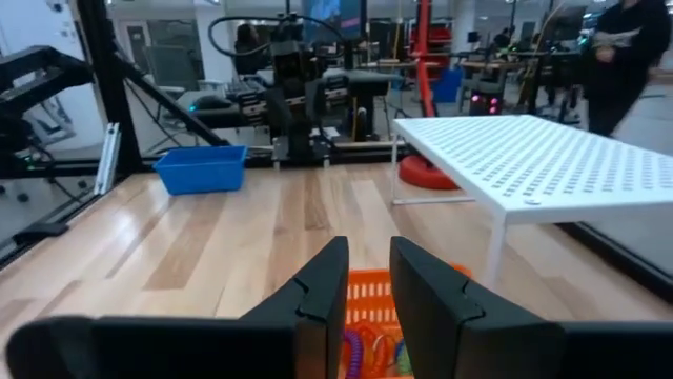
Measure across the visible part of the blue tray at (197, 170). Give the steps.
Physical span ≈ 14.4 cm
Edge pixels: (158, 172), (243, 167)
Apparent span = √((243 − 158)² + (172 − 167)²) = 85 px
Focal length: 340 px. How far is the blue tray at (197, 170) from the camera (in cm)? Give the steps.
Distance = focal length × physical span / apparent span = 340 × 14.4 / 85 = 57.6 cm
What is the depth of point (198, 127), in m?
0.707
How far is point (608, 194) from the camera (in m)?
0.250
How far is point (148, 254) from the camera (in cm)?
43.7
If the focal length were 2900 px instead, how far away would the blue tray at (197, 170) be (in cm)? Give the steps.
Distance = focal length × physical span / apparent span = 2900 × 14.4 / 85 = 491.3 cm
